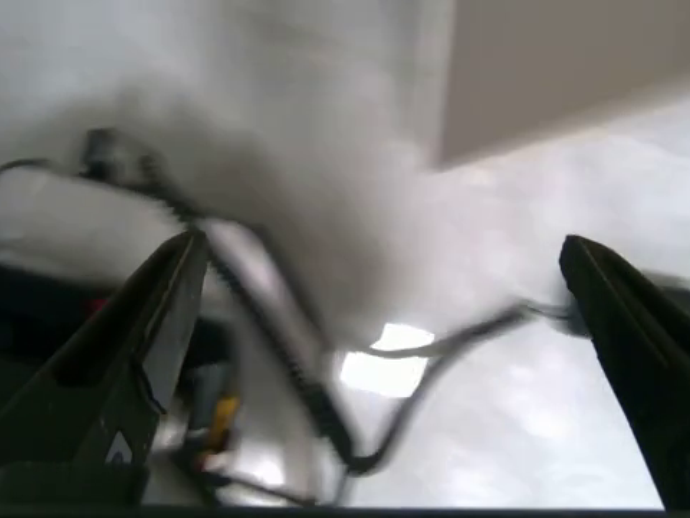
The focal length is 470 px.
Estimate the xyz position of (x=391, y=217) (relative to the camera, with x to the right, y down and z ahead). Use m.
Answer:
(0.068, -0.060, 0.683)

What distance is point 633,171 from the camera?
0.672m

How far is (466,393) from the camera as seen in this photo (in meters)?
0.721

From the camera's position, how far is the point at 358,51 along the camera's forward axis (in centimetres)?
65.1

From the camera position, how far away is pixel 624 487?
29.49 inches

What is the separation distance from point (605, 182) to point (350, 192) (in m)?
0.375

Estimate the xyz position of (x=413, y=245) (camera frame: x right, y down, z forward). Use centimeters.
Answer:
(10.0, -2.0, 68.9)

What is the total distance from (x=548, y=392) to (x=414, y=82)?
512mm

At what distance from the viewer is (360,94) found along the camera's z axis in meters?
0.658

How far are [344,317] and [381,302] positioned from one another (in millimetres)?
60

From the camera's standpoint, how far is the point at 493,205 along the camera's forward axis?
67.9 cm

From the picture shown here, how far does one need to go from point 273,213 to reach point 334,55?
9.36 inches

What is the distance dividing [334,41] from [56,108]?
1.308 ft

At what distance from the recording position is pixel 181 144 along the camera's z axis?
664 mm

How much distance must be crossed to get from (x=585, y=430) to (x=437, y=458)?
24.1 centimetres

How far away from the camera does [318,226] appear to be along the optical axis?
0.682m

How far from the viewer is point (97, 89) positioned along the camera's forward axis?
2.137 feet

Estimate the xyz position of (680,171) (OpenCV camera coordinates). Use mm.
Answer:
(494, -128, 675)
